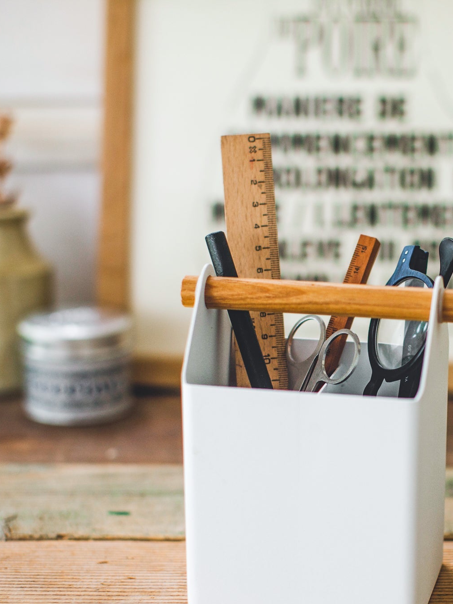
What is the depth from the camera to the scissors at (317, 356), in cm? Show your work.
Edges: (315, 315), (315, 391)
Physical size across the view ≈ 4.7 cm
Apparent size = 391 - 315 = 76 px
Focal length ≈ 720 px
Depth = focal length · physical size / apparent size = 720 · 4.7 / 76 = 44.5 cm
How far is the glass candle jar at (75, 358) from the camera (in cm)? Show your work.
Edges: (75, 307), (75, 424)
Physical size across the view ≈ 12.0 cm
Apparent size = 424 - 307 = 117 px
Depth = focal length · physical size / apparent size = 720 · 12.0 / 117 = 73.8 cm
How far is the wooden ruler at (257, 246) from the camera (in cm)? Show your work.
Edges: (256, 133), (274, 389)
Physical size across the view ≈ 15.3 cm
Apparent size = √((274 - 256)² + (389 - 133)²) = 257 px
Depth = focal length · physical size / apparent size = 720 · 15.3 / 257 = 42.9 cm
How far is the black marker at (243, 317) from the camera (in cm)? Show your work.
Edges: (214, 232), (262, 388)
Physical size across the view ≈ 9.5 cm
Apparent size = √((262 - 214)² + (388 - 232)²) = 163 px
Depth = focal length · physical size / apparent size = 720 · 9.5 / 163 = 42.0 cm
